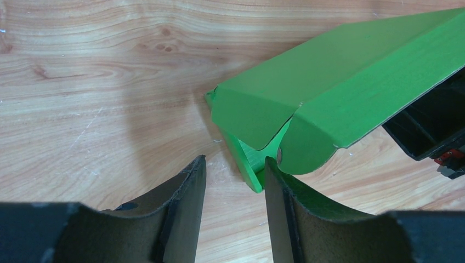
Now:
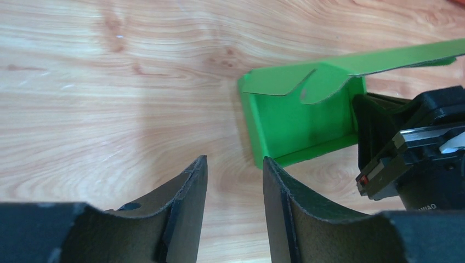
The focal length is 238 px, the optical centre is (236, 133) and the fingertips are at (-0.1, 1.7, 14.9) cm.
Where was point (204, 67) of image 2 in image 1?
[134, 57]
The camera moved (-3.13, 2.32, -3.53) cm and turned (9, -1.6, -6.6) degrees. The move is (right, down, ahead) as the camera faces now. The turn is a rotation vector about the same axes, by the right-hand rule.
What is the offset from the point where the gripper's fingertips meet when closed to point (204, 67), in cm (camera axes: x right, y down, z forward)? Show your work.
Match in image 1: (134, 57)
Lens distortion: small
Without the rotation = (134, 57) rotated by (-9, 1.6, 6.6) degrees = (152, 87)
Parallax in x = 152 − 204 = -52 px
Pixels from centre = 152 − 236 = -84 px
Depth = (focal length × move right − pixels from centre × move ahead) / parallax = (238 × (-3.13) − (-84) × (-3.53)) / (-52) = (-744.94 − 296.52) / (-52) = -1041.46 / (-52) = 20.0 cm
Right of the camera = (x − centre x) × depth / focal length = (204 − 236) × 20.0 / 238 = -2.7 cm
Down from the camera = (y − centre y) × depth / focal length = (67 − 133) × 20.0 / 238 = -5.5 cm
From the fingertips = (right, down, depth) − fingertips = (-2.7, -5.5, 20.0) − (-0.1, 1.7, 14.9) = (-2.6, -7.2, 5.1) cm
Between the fingers? no
